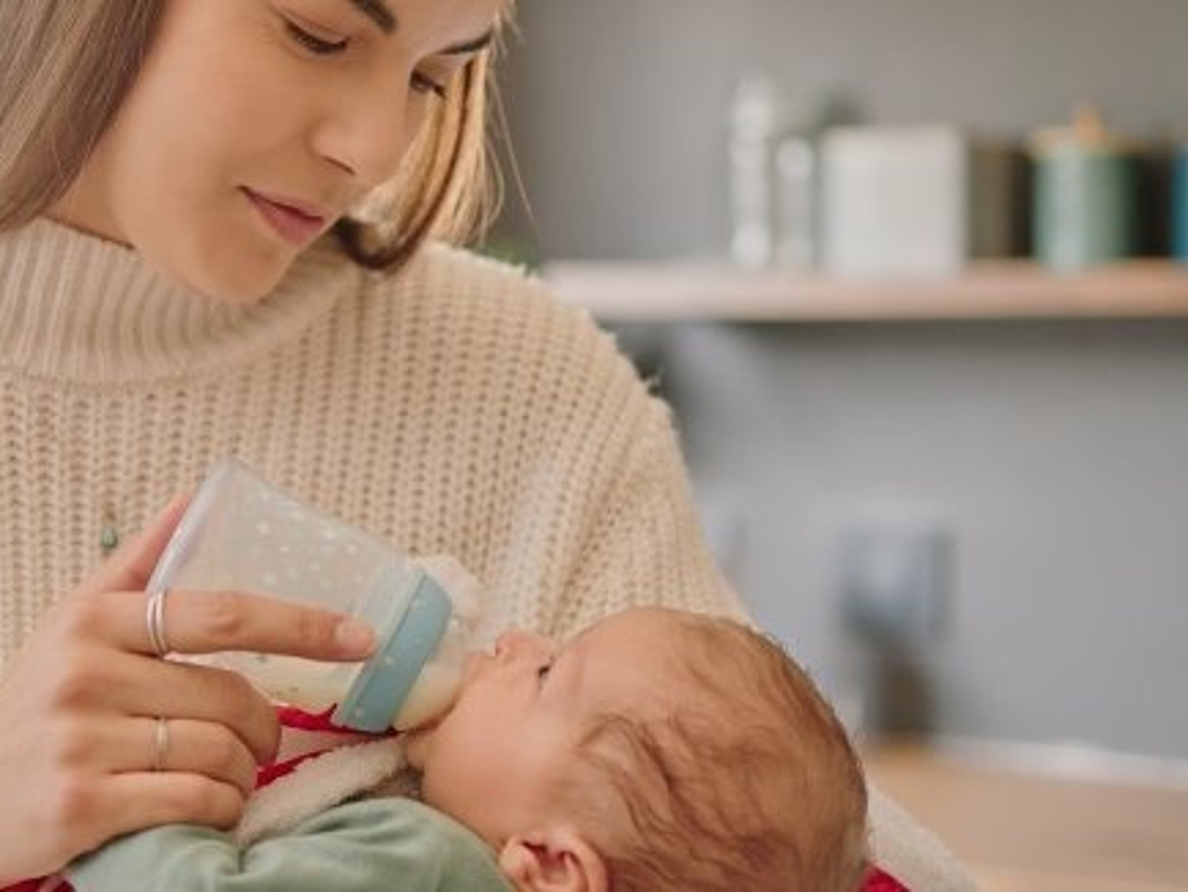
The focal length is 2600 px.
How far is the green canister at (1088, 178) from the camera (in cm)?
329.7
